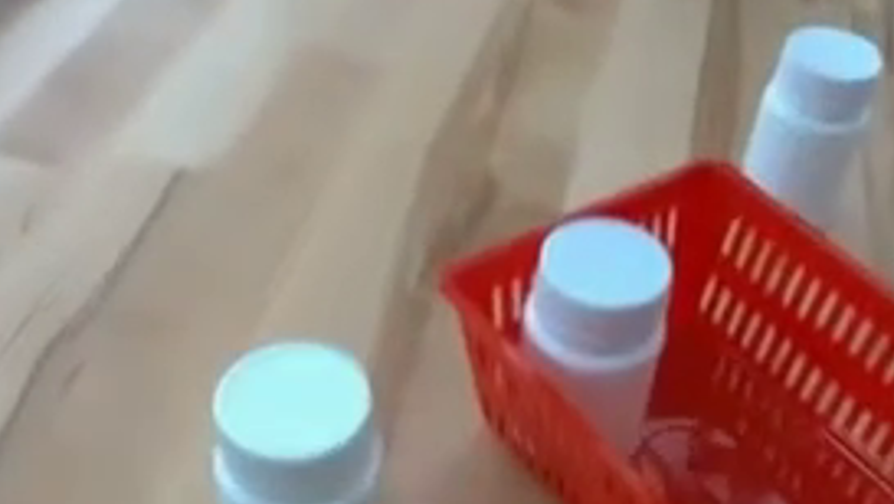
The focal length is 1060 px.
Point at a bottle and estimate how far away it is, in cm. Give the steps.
Position in the image: (296, 443)
Endpoints: (213, 482), (380, 448)
Span in pixels = √((380 - 213)² + (482 - 448)²) = 170 px
Real span ≈ 3.9 cm
Distance = focal length × real span / span in pixels = 1060 × 3.9 / 170 = 24.3 cm
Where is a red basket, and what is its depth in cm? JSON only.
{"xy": [836, 423], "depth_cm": 34.0}
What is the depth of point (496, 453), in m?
0.327
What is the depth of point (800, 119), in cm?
38.2
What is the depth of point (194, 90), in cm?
43.6
